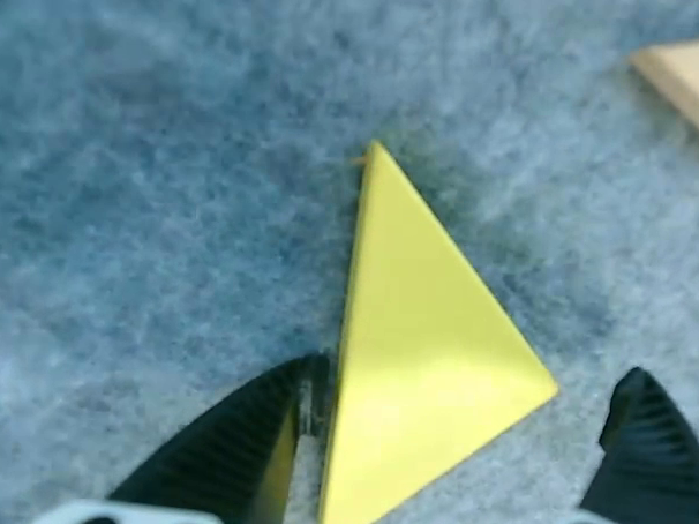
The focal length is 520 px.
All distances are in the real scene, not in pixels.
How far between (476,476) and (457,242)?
0.198ft

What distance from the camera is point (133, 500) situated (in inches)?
3.13

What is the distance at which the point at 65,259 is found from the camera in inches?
3.98

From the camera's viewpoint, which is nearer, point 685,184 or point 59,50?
point 59,50

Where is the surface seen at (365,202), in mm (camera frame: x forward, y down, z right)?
(101, -12, 3)

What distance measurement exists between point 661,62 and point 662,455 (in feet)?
0.23

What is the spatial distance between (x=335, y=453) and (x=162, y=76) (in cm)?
8.1

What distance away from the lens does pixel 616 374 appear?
0.12m

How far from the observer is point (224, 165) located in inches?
3.90

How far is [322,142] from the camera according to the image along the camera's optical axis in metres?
0.10

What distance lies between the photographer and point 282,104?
9.7 cm

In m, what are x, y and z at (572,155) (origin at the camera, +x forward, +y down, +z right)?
(0.106, -0.022, 0.046)

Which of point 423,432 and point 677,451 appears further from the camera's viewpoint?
point 423,432

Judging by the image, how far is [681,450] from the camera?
0.288 ft

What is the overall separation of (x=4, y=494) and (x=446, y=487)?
0.10m

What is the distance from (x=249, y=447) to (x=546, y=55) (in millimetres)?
90

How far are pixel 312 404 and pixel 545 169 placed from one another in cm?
6.9

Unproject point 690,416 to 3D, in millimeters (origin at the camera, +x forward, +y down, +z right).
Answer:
(131, 39, 86)

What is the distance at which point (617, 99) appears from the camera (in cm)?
10.4

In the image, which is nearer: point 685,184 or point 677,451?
point 677,451

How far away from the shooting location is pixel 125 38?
9.1 centimetres
